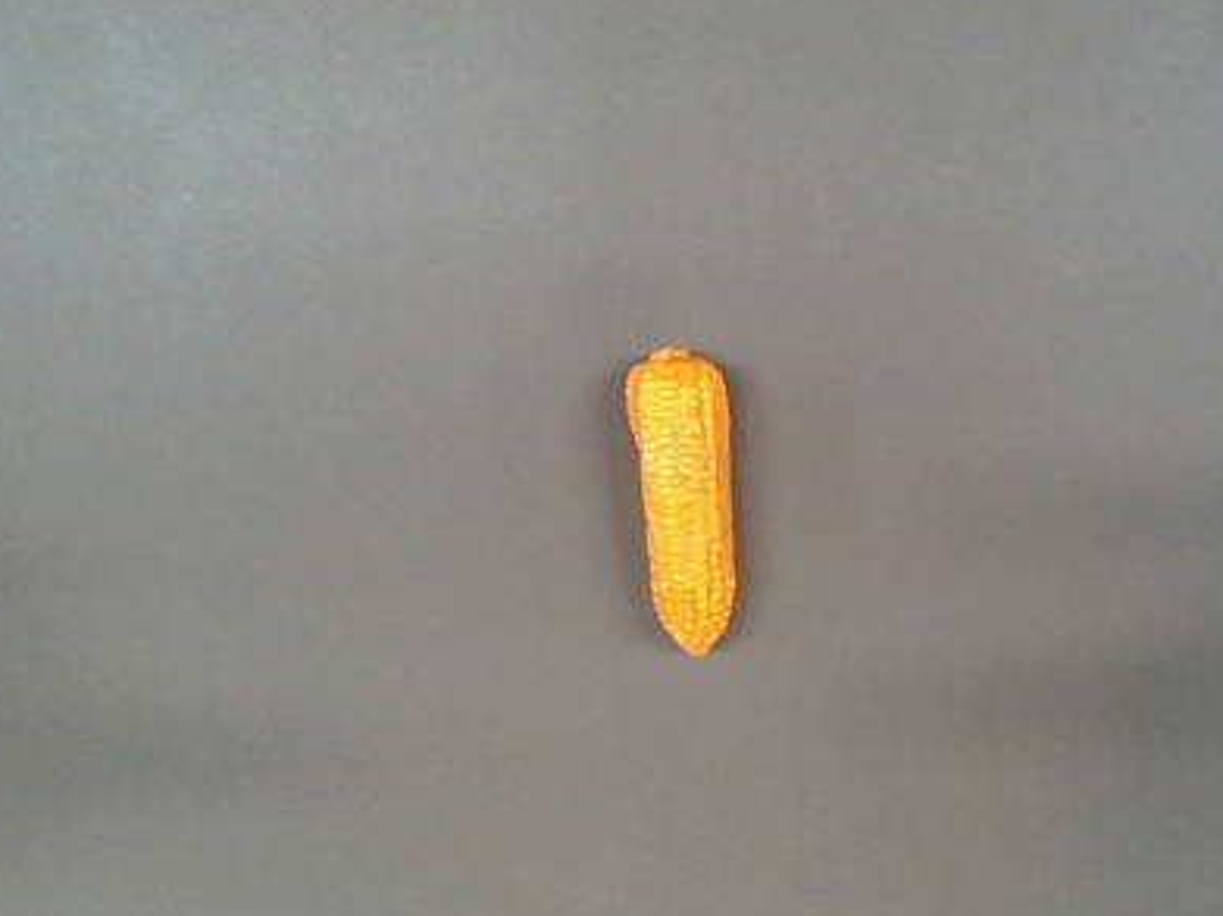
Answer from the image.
What's the biggest dimension of the corn @ (680, 407), in inches? A rough figure will do. Leave out the unit.
5
So how far away from us is the corn @ (680, 407) in this picture, in inches? A rough figure will do. Leave out the unit.
20
Can the hand, opened 0.6in, get around the corn @ (680, 407)? Yes or no?
no
